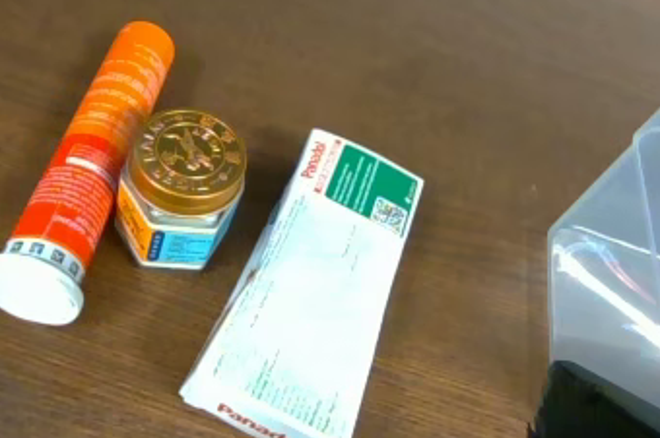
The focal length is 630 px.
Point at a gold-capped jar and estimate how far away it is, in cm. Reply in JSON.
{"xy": [183, 177], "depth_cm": 20.4}
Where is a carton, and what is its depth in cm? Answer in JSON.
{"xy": [282, 369], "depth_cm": 19.7}
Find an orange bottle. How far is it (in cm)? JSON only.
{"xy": [32, 274], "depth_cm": 19.7}
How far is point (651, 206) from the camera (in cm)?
22.2
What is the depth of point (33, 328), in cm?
21.5
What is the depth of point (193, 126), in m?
0.215
